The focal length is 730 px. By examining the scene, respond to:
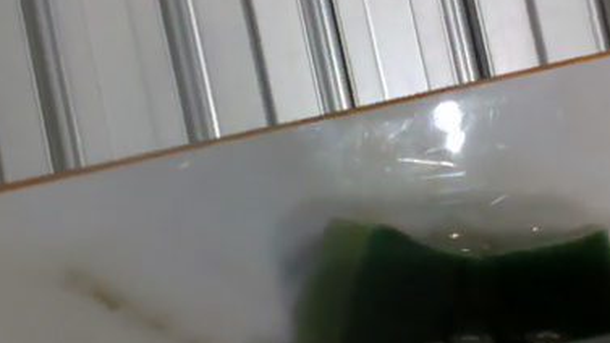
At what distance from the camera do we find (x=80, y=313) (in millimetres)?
243

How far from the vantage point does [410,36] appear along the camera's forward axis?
0.778 feet

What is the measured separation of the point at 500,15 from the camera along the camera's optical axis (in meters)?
0.234

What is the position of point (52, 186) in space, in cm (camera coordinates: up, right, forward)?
(-0.5, -8.2, 24.6)

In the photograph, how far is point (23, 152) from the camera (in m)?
0.249

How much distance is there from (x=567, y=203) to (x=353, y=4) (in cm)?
9.5

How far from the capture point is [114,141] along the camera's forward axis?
246 mm

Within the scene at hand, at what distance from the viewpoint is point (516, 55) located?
0.764 ft

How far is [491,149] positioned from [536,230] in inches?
1.16

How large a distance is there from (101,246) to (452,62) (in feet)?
0.422

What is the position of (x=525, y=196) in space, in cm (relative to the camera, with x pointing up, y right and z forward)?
(-0.8, 7.0, 22.9)

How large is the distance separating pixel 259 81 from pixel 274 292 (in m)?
0.069

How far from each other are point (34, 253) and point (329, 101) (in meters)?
0.107

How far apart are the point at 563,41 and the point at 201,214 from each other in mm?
130

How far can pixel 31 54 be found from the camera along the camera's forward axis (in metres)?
0.250

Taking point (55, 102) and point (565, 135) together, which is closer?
point (565, 135)

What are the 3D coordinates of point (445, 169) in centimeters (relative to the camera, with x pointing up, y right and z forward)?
(0.1, 4.5, 23.2)

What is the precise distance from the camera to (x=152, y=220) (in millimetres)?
242

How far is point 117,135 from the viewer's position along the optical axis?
24.6cm
